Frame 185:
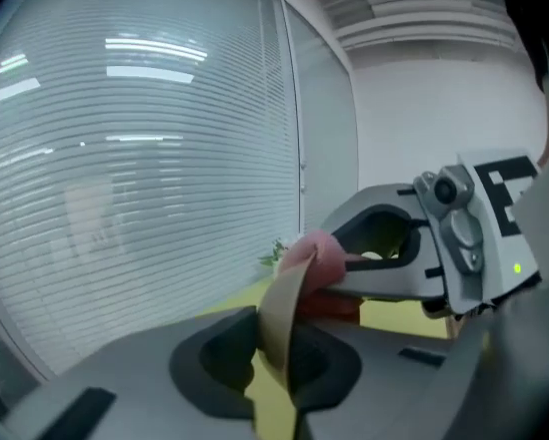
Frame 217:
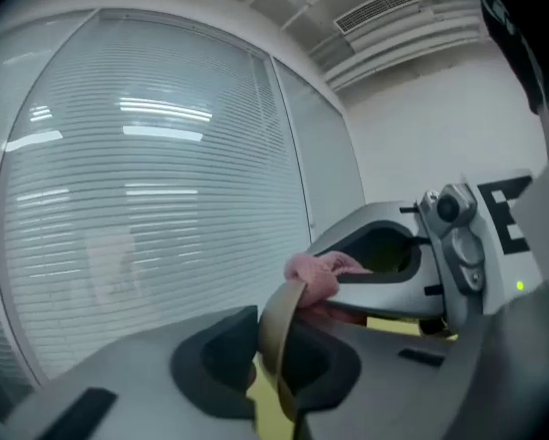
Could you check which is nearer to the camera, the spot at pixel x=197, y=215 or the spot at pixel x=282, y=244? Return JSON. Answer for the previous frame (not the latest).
{"value": "spot at pixel x=197, y=215"}
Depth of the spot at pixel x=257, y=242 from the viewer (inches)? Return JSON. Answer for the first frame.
{"value_in": 21.4}
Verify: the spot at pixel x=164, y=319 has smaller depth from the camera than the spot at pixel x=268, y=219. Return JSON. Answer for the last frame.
{"value": true}
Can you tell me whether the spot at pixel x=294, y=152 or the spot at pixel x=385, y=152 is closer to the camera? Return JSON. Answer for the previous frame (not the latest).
{"value": "spot at pixel x=294, y=152"}
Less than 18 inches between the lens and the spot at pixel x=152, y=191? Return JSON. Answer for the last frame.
{"value": true}
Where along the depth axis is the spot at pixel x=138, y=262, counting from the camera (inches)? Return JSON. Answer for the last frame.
{"value_in": 10.5}
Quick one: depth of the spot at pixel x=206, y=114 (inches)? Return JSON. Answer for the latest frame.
{"value_in": 17.2}
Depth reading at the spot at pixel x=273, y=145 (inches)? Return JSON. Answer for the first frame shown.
{"value_in": 21.4}
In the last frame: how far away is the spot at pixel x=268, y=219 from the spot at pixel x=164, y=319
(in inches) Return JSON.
{"value_in": 18.1}
